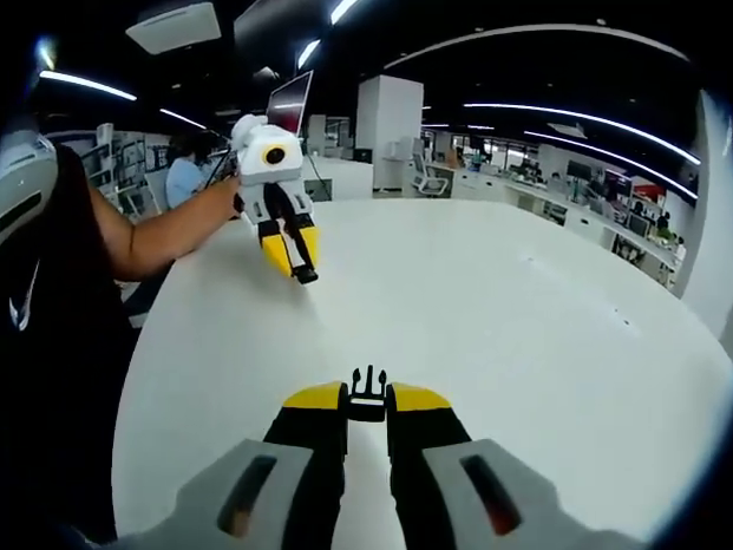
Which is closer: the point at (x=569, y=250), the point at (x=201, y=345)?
the point at (x=201, y=345)
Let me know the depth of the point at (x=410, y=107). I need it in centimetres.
401.3 cm
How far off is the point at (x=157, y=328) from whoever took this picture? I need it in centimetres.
19.1 cm
